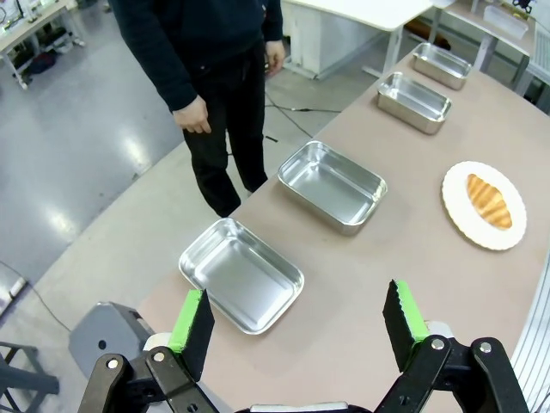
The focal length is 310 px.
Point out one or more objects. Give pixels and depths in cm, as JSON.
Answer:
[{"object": "desk", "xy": [387, 259], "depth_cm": 52.9}]

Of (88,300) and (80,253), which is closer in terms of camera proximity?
(88,300)

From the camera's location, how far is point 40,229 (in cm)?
165.5

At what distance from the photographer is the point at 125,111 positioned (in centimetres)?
217.1

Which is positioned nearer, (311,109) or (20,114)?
(311,109)

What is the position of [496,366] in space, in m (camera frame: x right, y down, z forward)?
(0.071, 0.050, 0.073)

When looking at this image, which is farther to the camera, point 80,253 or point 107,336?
point 80,253

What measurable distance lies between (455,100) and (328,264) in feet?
2.092

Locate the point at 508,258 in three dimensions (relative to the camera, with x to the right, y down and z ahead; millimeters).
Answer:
(476, 97, 508)

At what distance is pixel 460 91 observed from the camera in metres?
0.780

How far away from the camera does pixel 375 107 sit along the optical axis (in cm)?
73.7

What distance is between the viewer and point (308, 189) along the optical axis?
2.005ft

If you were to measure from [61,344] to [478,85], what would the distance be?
2172mm

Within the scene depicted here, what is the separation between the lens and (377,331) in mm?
463

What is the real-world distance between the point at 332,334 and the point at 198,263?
25.5 centimetres

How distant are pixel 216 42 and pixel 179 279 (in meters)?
0.571

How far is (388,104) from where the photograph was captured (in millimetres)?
701

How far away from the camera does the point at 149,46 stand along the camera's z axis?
60.0 cm
